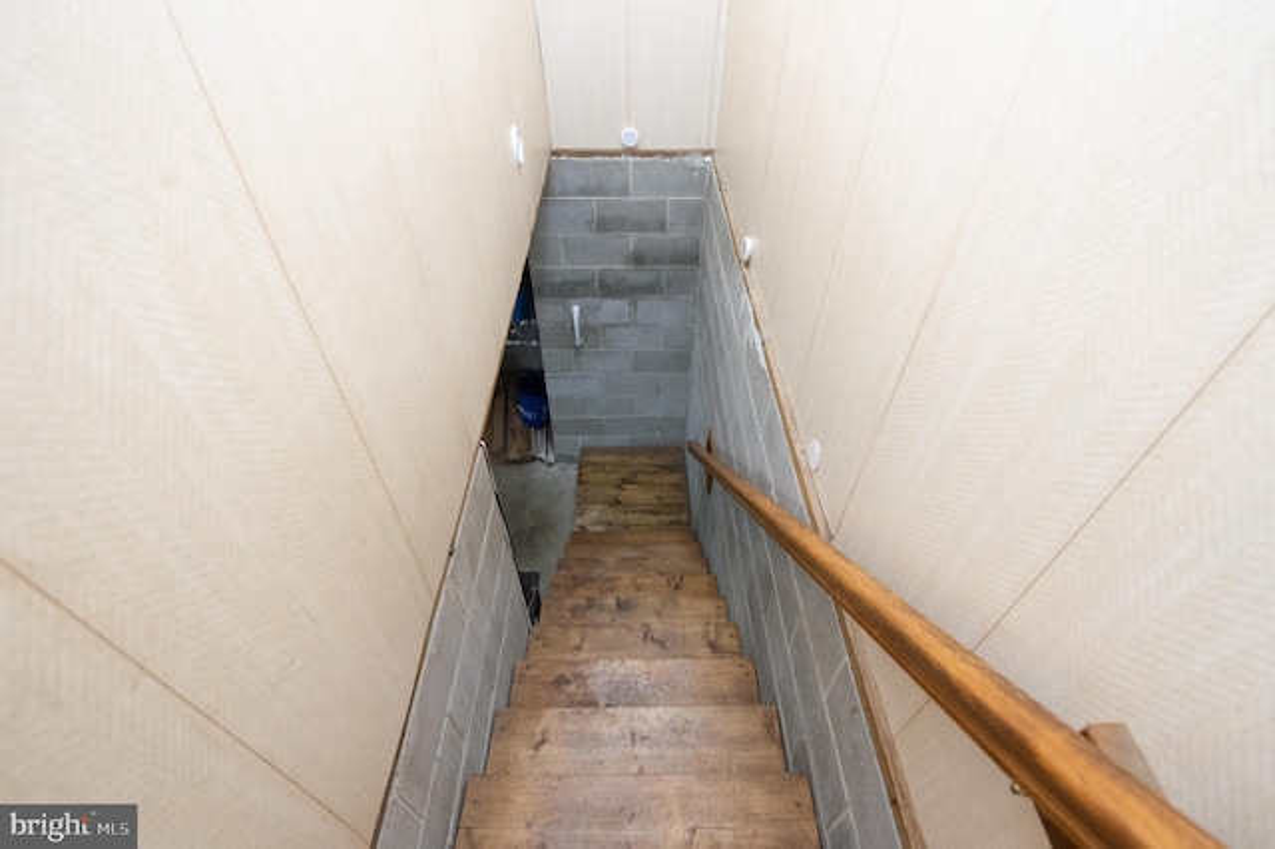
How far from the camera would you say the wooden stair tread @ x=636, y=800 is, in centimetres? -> 175.9 cm
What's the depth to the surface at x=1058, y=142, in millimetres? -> 965 mm
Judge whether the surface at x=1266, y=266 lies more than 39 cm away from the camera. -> Yes
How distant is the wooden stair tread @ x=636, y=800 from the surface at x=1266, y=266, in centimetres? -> 163.2 cm
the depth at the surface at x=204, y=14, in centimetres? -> 94.6 cm
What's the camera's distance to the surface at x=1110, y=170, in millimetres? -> 910 mm
